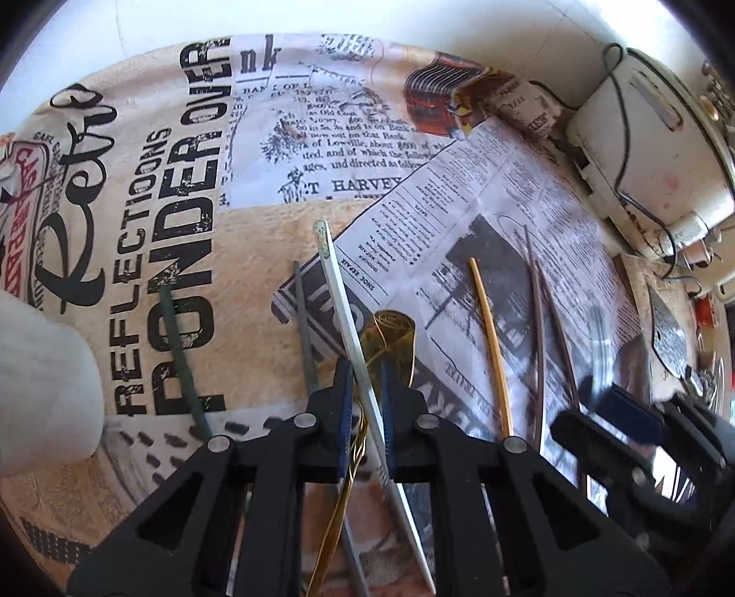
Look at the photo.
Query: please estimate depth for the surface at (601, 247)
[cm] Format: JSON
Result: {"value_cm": 22.5}
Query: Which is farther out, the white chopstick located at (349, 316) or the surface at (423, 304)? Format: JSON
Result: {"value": "surface at (423, 304)"}
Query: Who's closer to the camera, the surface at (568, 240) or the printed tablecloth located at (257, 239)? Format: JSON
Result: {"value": "printed tablecloth located at (257, 239)"}
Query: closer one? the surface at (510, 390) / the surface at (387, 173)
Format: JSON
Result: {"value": "surface at (510, 390)"}
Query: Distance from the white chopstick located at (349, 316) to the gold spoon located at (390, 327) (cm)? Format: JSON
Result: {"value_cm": 2.0}
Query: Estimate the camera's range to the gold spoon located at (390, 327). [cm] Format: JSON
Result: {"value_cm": 13.4}
